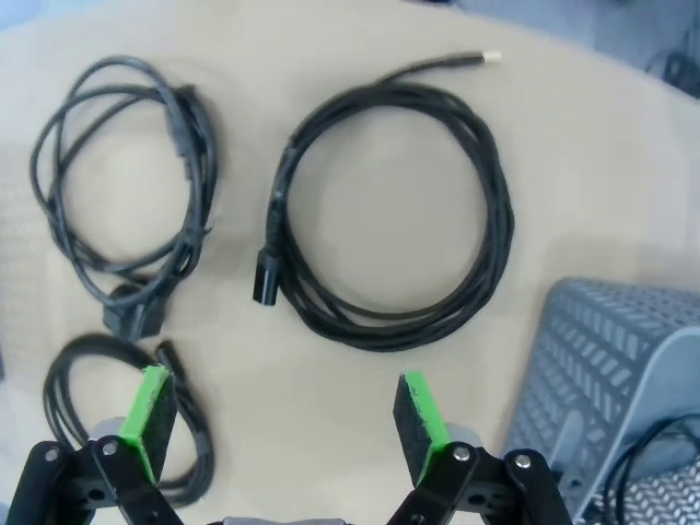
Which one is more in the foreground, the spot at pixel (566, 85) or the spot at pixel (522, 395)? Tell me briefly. I'd say the spot at pixel (566, 85).
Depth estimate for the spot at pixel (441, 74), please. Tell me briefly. 22.5 cm.
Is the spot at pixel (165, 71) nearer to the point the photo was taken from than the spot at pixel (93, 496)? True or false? False
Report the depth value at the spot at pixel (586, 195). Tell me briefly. The spot at pixel (586, 195) sits about 24.1 cm away.
